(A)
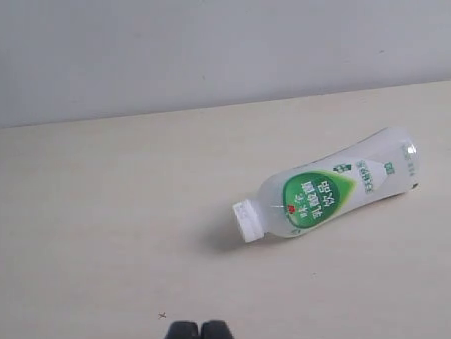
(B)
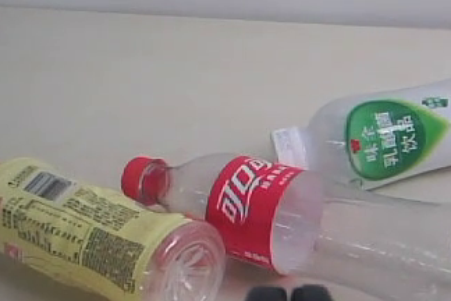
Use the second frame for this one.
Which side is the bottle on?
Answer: Left.
